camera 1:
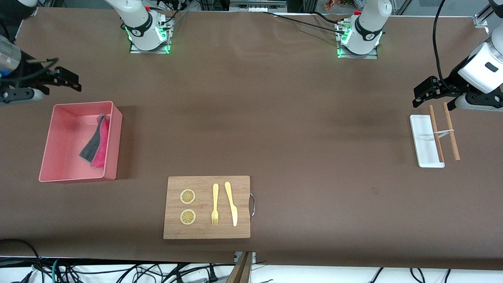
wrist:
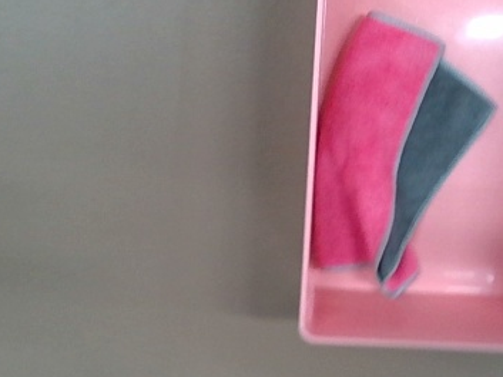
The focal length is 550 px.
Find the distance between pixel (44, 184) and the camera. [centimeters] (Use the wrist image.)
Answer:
54.6
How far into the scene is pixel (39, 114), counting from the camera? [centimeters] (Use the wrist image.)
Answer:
53.2
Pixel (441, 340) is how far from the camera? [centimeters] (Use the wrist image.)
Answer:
45.7
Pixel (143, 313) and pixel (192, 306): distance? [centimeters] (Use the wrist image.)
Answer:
5.3
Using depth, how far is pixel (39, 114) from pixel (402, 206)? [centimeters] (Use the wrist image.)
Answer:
35.5
